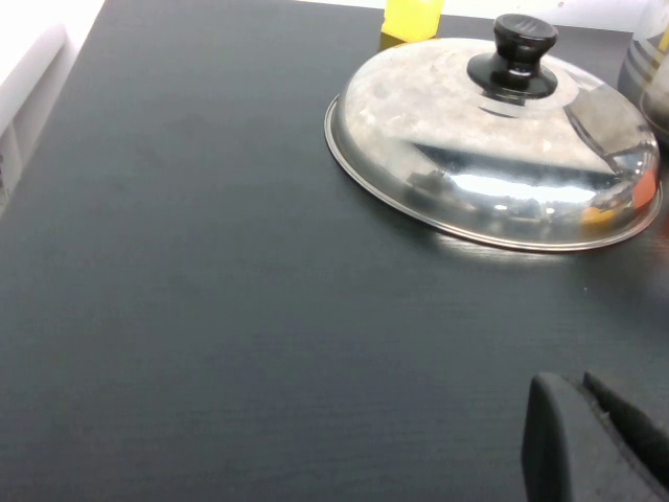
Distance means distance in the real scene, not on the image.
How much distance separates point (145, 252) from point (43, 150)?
93 mm

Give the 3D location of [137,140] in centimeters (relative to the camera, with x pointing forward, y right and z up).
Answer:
(34.7, -10.5, 6.8)

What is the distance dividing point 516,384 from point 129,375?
0.504 feet

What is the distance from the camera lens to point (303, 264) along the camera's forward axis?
297 mm

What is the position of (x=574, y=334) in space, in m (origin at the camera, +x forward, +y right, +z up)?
(0.293, 0.112, -0.032)

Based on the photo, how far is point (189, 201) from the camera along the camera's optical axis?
317mm

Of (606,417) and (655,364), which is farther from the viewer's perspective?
(655,364)

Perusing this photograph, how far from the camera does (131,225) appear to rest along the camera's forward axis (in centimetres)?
29.6

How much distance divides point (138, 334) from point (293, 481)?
0.085 meters

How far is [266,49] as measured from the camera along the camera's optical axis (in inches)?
18.36

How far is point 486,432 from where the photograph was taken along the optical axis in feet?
0.794

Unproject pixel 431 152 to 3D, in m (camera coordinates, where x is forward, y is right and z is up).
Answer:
(0.346, 0.055, 0.062)

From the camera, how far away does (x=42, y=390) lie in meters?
0.223

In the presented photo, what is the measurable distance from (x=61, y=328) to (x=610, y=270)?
0.267 meters

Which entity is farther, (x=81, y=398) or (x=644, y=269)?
(x=644, y=269)

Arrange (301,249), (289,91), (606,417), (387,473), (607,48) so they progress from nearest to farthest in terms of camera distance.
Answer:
(606,417), (387,473), (301,249), (289,91), (607,48)

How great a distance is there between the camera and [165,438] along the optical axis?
0.714 ft

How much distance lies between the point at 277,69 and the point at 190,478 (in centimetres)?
31.5

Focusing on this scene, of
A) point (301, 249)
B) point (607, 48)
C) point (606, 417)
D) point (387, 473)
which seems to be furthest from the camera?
point (607, 48)

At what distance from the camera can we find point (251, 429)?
0.226 metres

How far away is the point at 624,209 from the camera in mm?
347

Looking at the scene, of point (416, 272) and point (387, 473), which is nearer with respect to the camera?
point (387, 473)

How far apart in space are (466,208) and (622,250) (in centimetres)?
9.4
